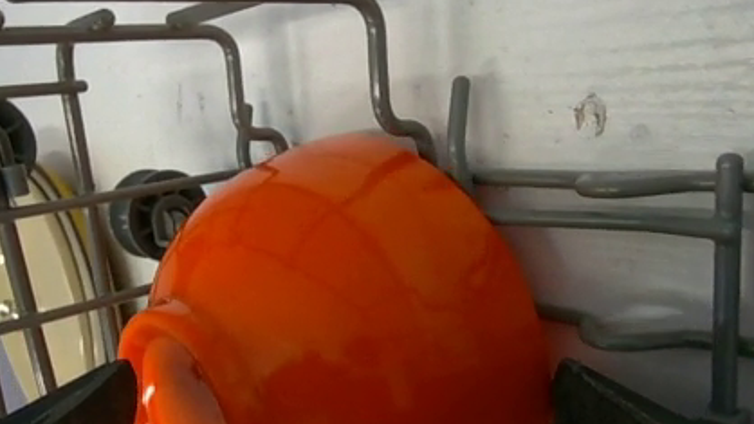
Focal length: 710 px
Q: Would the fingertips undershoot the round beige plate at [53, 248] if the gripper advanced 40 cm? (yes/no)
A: no
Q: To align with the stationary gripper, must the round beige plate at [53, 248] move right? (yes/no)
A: yes
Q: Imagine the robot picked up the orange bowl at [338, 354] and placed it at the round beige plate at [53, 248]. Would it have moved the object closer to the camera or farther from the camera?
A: farther
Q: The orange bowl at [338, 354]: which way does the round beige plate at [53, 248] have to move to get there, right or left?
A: right
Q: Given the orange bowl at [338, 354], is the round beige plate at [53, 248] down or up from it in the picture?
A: up
